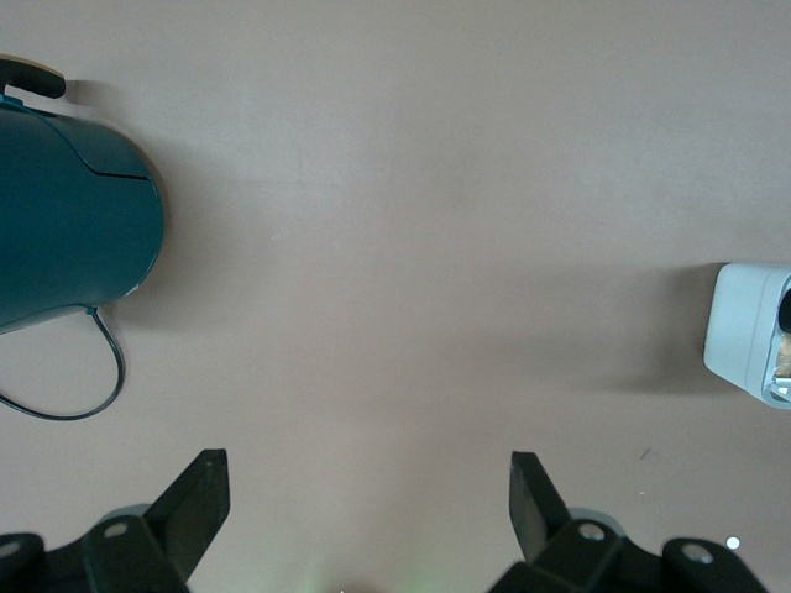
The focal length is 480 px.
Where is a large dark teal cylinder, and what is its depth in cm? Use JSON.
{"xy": [68, 222], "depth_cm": 45.6}
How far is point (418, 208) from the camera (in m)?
0.593
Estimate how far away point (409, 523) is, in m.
0.677
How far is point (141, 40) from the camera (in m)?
0.566
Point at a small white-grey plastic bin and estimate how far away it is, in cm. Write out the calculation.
Location: (748, 328)
Edges: (747, 263), (747, 392)
Span in pixels = 392 - 263 = 129 px
Physical span ≈ 14.7 cm
Distance from the camera = focal length · physical span / span in pixels = 480 · 14.7 / 129 = 54.7 cm
